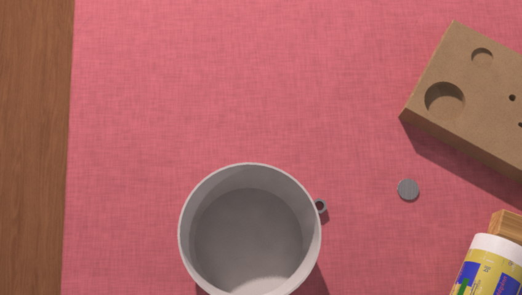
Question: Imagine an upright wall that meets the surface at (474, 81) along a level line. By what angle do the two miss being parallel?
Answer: 90°

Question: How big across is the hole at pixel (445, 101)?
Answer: 1.5 in

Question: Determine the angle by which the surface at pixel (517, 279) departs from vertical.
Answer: 61°

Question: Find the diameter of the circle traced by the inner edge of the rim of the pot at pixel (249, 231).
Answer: 4.4 in

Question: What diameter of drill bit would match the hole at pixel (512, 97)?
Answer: 0.3 in

